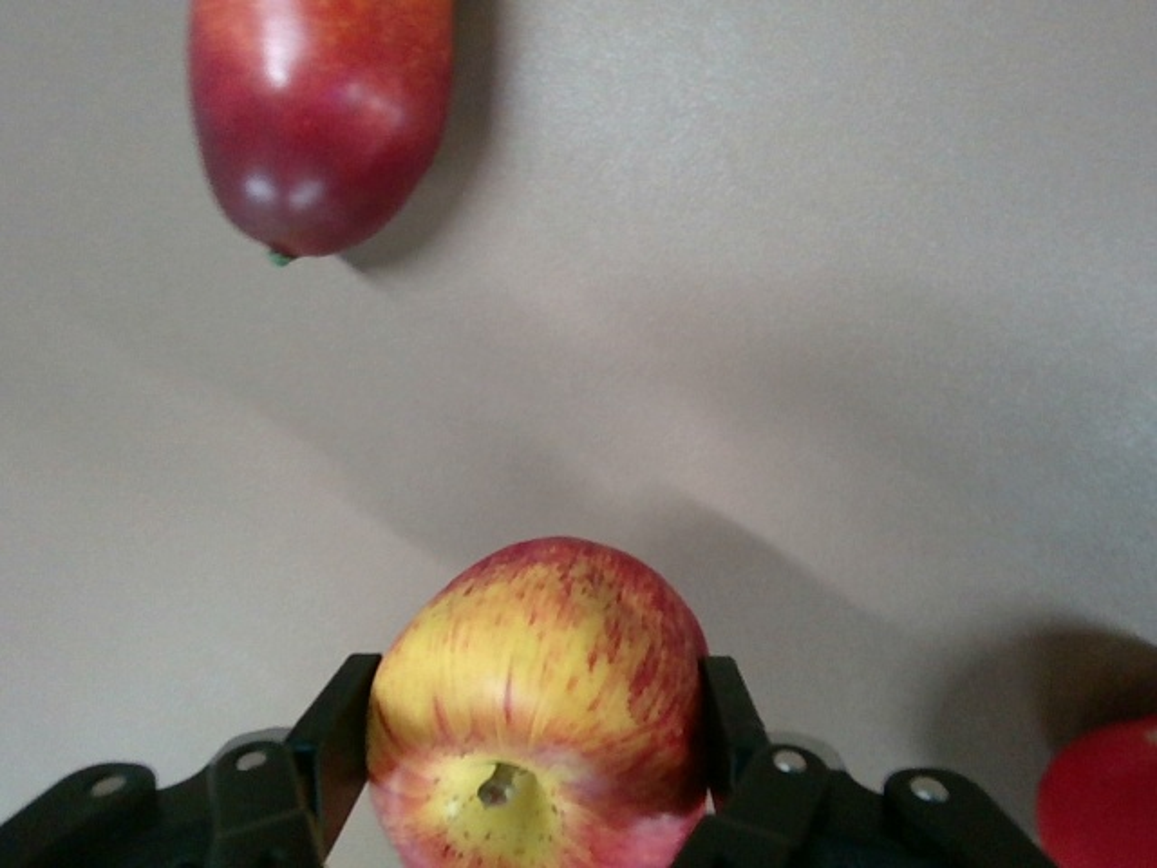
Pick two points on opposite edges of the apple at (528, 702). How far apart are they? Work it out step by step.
Physical size ≈ 6.4 cm
Endpoints: (371, 702), (700, 702)
Size in the image = 700 - 371 = 329 px
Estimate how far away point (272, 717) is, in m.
0.30
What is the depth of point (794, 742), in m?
0.12
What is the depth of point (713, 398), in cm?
21.4
